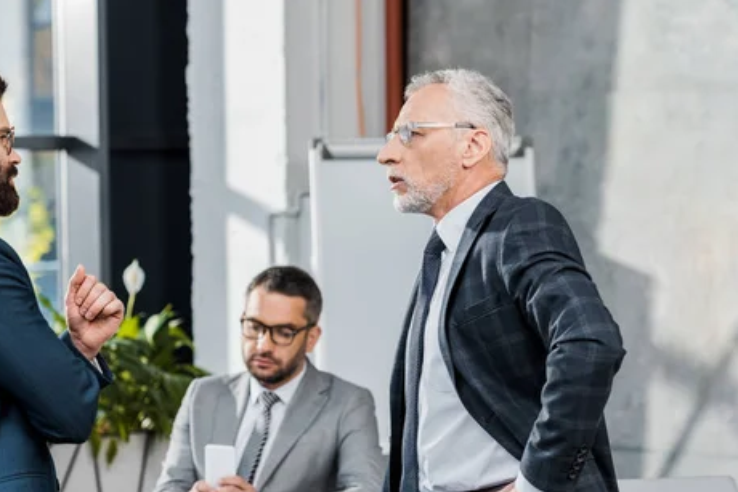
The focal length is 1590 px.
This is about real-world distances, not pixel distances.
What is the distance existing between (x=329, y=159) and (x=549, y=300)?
2741 mm

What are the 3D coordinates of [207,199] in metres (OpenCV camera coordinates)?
(-0.59, -0.17, 5.79)

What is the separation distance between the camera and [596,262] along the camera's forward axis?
214 inches

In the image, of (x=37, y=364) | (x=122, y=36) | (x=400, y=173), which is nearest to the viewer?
(x=37, y=364)

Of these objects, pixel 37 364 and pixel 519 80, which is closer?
pixel 37 364

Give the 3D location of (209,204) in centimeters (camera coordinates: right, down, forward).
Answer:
(-58, -15, 578)

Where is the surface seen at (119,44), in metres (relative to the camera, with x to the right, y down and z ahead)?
(-0.94, -0.76, 6.00)

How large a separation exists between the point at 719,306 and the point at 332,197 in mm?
1322

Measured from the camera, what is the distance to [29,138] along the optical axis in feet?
19.4

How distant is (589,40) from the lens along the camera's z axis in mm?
5504

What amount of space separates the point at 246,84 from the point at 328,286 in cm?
96

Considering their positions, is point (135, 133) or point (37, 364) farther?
point (135, 133)

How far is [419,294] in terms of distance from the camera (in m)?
2.73

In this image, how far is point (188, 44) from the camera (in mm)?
6013

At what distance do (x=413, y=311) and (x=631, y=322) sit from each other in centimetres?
273

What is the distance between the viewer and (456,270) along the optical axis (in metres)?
2.59

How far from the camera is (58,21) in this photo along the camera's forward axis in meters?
6.05

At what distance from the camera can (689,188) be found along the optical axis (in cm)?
528

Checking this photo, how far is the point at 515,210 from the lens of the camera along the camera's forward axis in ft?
8.41

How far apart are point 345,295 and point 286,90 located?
2.91 ft

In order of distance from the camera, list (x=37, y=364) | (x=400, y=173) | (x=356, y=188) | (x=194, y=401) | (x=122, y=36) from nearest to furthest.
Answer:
1. (x=37, y=364)
2. (x=400, y=173)
3. (x=194, y=401)
4. (x=356, y=188)
5. (x=122, y=36)

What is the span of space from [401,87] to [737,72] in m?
1.29

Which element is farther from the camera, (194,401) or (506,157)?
(194,401)
